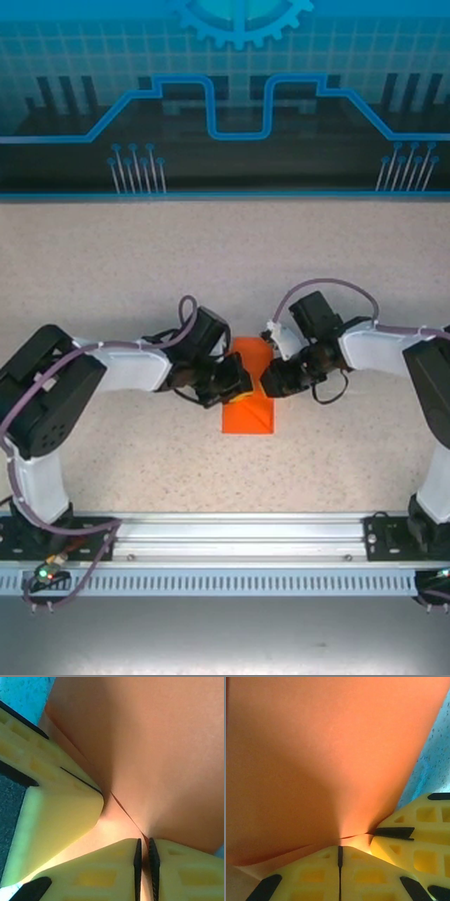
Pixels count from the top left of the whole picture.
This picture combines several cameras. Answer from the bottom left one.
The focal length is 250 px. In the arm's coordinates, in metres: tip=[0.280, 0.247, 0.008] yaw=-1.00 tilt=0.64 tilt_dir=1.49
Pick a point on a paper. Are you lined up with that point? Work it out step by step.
Paper: pixel (206, 715)
Going straight down, the gripper lands at: (147, 849)
Offset right in the picture ~ 0.022 m
Offset up in the picture ~ 0.049 m
Picture right, in the arm's axes = (cos(yaw), sin(yaw)) = (cos(-1.00), sin(-1.00)) = (0.540, -0.841)
Picture up, in the arm's axes = (-sin(yaw), cos(yaw)) = (0.841, 0.540)
Move = offset right * picture right + offset up * picture up = 0.022 * (0.540, -0.841) + 0.049 * (0.841, 0.540) = (0.053, 0.008) m
Goal = tip + move = (0.280, 0.247) + (0.053, 0.008) = (0.333, 0.255) m
Length of the move = sqrt(0.053**2 + 0.008**2) = 0.054 m
Lined up (within 0.02 m)? 0.054 >= 0.02, so no
